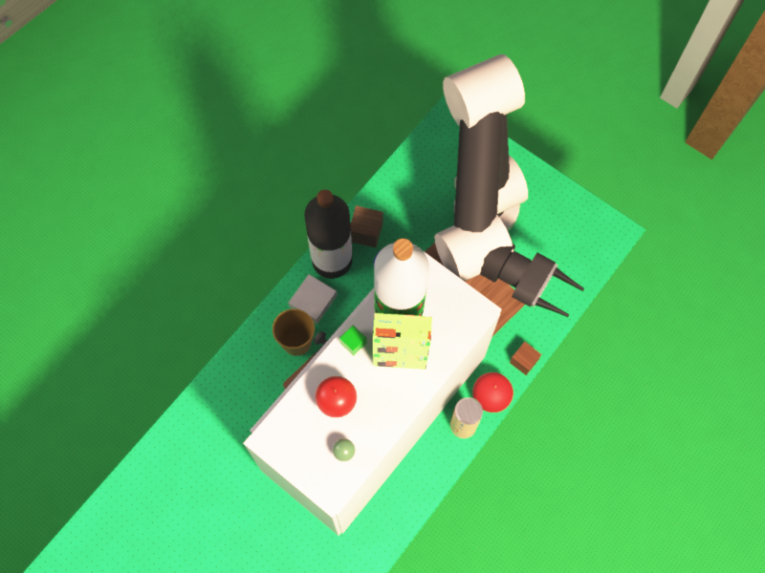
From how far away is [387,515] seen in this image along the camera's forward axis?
1907 mm

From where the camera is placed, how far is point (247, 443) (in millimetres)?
1675

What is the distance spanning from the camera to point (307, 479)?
1654 millimetres

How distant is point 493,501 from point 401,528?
2.220 ft

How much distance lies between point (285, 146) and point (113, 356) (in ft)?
2.59

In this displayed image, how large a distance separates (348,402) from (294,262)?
115.7 cm

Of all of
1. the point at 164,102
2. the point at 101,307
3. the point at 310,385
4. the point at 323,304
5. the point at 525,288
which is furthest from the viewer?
the point at 164,102

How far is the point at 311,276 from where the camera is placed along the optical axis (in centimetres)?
205.2

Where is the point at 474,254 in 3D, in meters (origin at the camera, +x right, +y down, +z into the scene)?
(0.175, -0.061, 1.843)

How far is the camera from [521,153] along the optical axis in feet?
7.19

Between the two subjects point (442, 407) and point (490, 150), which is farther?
point (442, 407)

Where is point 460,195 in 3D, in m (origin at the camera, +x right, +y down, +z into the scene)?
(0.149, -0.174, 1.853)

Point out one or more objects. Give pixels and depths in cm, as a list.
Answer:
- ball (343,450): 163.3 cm
- box (313,298): 203.5 cm

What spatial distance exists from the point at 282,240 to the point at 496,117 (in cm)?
110.1

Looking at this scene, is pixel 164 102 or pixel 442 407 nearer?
pixel 442 407

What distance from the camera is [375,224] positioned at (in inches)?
81.15

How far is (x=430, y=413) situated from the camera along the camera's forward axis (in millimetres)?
1842

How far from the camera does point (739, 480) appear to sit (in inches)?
100.08
